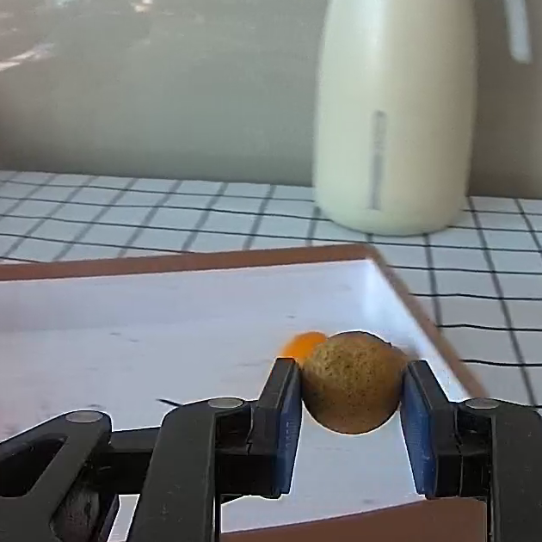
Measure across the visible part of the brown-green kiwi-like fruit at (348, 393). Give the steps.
True size ≈ 2.4 cm
Opposite edges: (338, 433), (365, 332)
Size in the image = √((365 − 338)² + (433 − 332)²) = 105 px
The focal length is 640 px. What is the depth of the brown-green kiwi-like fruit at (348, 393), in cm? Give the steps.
Depth = focal length × true size / size in the image = 640 × 2.4 / 105 = 14.6 cm
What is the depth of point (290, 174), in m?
0.67
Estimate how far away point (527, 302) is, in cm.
44.0
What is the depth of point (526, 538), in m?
0.07
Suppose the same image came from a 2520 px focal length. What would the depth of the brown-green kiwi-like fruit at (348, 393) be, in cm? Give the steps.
Depth = focal length × true size / size in the image = 2520 × 2.4 / 105 = 57.6 cm
